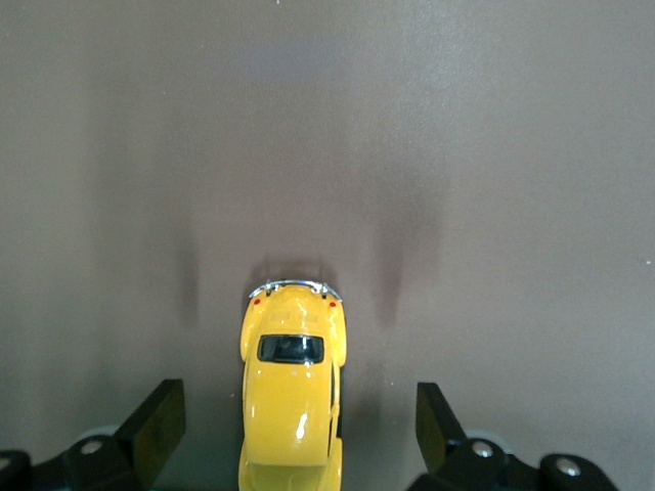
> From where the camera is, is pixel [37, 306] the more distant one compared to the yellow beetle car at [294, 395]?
Yes.
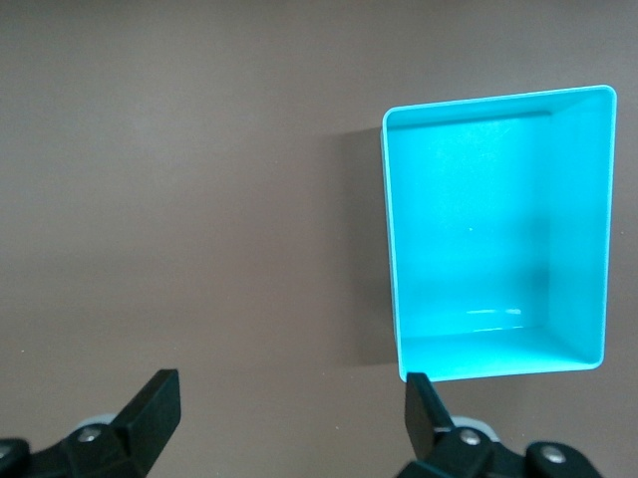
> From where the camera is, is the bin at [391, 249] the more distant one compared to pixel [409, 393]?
Yes.
